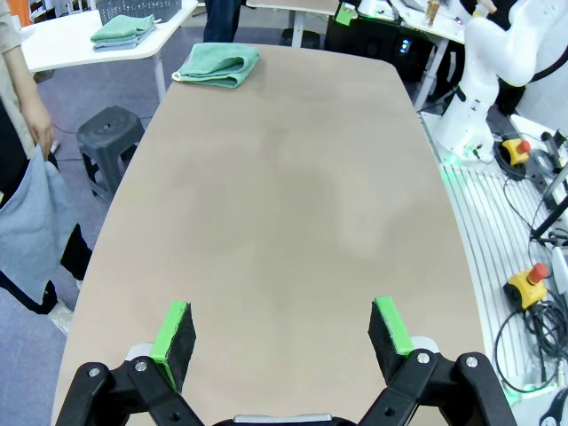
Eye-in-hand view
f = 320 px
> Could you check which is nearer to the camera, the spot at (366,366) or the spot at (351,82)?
the spot at (366,366)
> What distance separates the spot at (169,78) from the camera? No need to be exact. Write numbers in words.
two hundred fourteen centimetres
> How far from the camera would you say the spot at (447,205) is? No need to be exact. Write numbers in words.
fifty-four centimetres
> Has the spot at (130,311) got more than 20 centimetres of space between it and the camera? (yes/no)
yes
